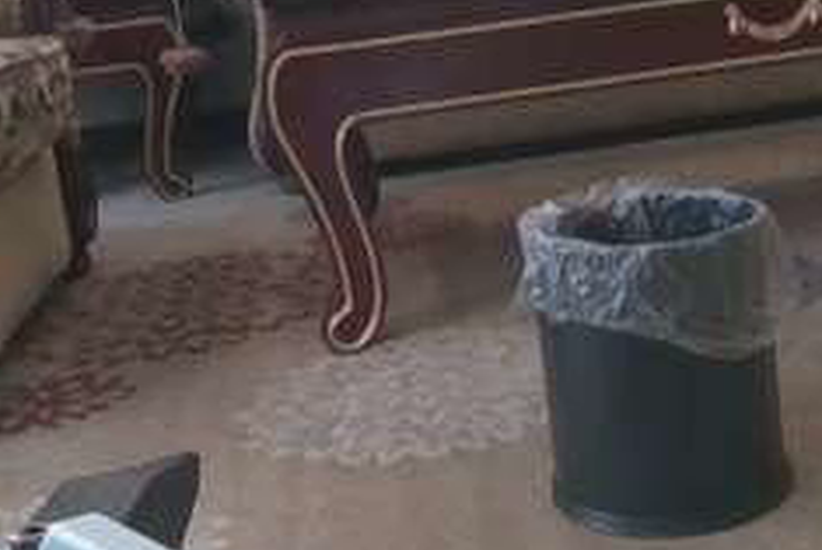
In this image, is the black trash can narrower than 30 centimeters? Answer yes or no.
Yes
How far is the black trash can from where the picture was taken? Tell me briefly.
Along the camera's viewing axis, the black trash can is 115.3 centimeters out.
